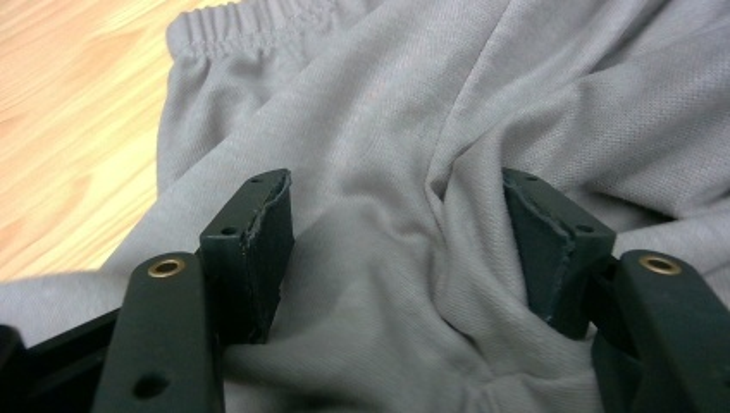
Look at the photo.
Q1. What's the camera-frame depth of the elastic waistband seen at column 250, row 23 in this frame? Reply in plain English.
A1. The camera sees the elastic waistband seen at column 250, row 23 at a depth of 0.163 m.

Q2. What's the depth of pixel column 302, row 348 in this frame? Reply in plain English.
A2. The camera sees pixel column 302, row 348 at a depth of 0.081 m.

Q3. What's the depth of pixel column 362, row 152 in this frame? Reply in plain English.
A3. The camera sees pixel column 362, row 152 at a depth of 0.112 m.

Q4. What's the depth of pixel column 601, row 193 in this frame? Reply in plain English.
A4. The camera sees pixel column 601, row 193 at a depth of 0.098 m.

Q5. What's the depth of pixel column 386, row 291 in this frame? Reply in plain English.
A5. The camera sees pixel column 386, row 291 at a depth of 0.089 m.

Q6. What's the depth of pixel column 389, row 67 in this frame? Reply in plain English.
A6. The camera sees pixel column 389, row 67 at a depth of 0.130 m.

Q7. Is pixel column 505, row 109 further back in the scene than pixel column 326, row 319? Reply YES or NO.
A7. YES

